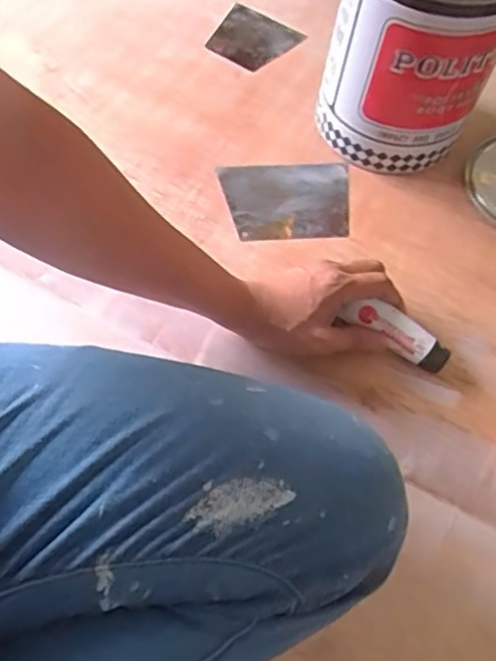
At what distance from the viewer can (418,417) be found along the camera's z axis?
562 mm

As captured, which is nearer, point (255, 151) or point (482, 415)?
point (482, 415)

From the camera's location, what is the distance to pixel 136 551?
33.3 cm

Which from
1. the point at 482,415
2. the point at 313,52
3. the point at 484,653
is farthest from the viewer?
the point at 313,52

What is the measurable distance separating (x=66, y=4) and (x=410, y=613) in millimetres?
768

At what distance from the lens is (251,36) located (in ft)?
2.55

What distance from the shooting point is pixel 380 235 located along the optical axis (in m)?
0.65

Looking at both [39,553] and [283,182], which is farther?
[283,182]

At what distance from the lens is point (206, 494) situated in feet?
1.13

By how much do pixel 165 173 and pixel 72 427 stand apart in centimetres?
38.6

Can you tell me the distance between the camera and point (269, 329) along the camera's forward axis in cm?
54.0

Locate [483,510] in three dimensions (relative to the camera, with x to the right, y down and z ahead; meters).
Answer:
(0.188, 0.144, 0.527)

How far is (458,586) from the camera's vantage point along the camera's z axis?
0.49 m

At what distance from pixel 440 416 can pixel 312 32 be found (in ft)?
1.62

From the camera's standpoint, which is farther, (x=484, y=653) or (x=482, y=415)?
(x=482, y=415)

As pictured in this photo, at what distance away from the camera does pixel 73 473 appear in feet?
1.13

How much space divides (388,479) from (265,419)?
0.263ft

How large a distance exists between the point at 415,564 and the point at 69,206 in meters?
0.36

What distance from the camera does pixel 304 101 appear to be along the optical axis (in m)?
0.73

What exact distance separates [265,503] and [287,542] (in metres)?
0.02

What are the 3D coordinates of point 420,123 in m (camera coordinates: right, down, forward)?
(0.170, -0.205, 0.633)

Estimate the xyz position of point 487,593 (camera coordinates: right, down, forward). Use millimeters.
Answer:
(177, 196, 492)

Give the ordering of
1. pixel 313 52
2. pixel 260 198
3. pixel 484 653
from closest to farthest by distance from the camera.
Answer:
pixel 484 653, pixel 260 198, pixel 313 52
